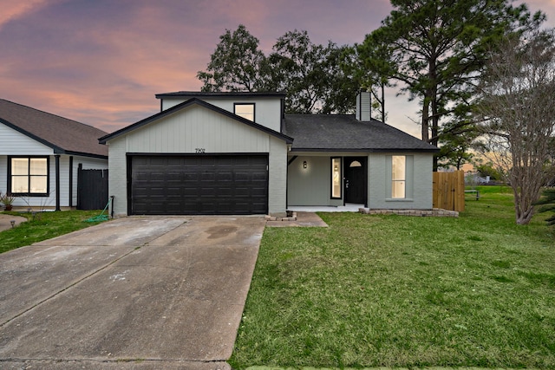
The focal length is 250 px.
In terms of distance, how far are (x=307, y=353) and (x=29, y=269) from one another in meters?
4.76

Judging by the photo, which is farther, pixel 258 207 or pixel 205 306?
pixel 258 207

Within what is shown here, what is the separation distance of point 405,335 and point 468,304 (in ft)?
3.98

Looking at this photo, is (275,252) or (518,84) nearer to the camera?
(275,252)

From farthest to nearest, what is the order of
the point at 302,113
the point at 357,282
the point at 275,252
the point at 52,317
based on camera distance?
the point at 302,113 > the point at 275,252 > the point at 357,282 > the point at 52,317

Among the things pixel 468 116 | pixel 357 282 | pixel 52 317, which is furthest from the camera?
pixel 468 116

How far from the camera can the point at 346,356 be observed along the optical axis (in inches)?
81.1

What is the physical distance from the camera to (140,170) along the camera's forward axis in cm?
937

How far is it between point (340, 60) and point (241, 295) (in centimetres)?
2262

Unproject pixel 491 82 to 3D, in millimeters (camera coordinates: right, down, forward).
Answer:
(8260, -3954, 9586)

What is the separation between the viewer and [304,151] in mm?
10898

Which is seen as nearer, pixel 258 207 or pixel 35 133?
pixel 258 207

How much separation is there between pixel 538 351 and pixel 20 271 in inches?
260

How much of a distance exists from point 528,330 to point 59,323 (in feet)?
15.4

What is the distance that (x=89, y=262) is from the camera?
4.34 metres

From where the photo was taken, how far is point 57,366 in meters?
1.97

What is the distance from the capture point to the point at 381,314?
2.68 metres

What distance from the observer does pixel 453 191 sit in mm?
11250

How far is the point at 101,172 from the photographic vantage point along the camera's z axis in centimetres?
1172

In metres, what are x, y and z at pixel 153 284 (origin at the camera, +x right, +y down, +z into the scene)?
(-1.74, 1.40, 3.47)

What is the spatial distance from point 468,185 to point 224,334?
42146 mm

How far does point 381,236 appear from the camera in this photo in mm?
6559

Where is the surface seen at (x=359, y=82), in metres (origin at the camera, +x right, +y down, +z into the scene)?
(6.47, -8.08, 19.59)
